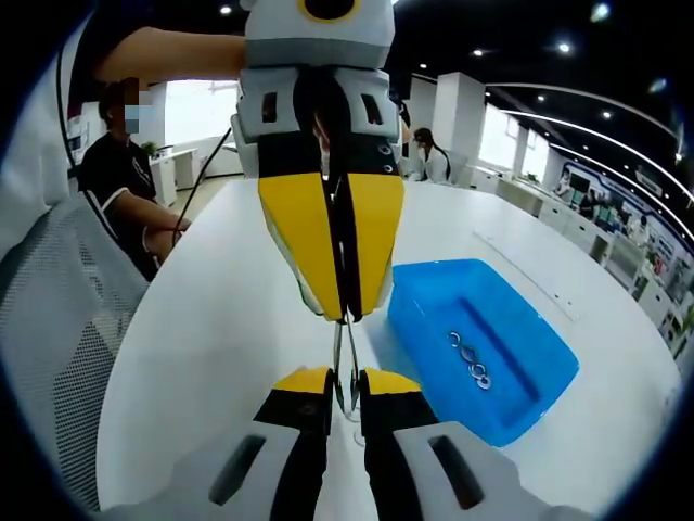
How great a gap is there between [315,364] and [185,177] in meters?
4.361

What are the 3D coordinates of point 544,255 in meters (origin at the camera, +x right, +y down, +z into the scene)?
(0.471, -0.023, 0.398)

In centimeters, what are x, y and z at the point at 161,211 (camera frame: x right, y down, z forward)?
(-62.7, -18.1, 56.1)

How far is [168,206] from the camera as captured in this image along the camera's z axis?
2.488 meters

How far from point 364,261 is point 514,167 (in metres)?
6.356

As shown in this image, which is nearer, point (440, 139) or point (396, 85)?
point (396, 85)

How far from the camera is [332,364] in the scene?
168 mm

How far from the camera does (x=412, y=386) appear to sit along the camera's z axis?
0.268 ft

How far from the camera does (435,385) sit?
139 mm

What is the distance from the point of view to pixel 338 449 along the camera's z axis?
0.110 meters

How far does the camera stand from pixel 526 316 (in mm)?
164

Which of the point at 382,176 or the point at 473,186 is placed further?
the point at 473,186

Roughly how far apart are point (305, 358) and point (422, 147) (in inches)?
90.57

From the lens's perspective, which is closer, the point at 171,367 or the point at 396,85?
the point at 171,367

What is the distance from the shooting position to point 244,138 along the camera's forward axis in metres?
0.072

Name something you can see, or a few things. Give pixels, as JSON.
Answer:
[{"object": "tweezers", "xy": [345, 337]}]

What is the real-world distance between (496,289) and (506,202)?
94.7 cm

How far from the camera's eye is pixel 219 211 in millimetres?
415
